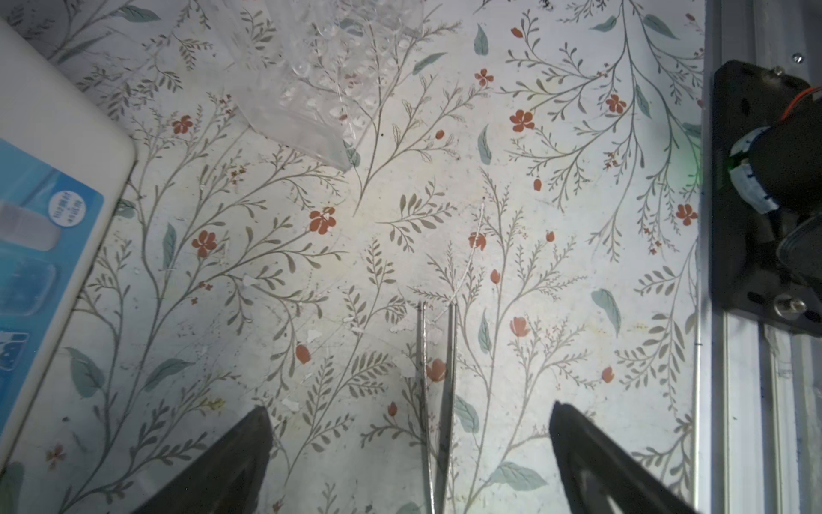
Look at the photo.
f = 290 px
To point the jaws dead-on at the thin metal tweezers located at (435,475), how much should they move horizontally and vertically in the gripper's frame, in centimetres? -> 1.4 centimetres to the right, then 8.1 centimetres down
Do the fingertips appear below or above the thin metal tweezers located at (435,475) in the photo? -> above
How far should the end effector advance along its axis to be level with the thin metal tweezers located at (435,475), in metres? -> roughly 0.028 metres
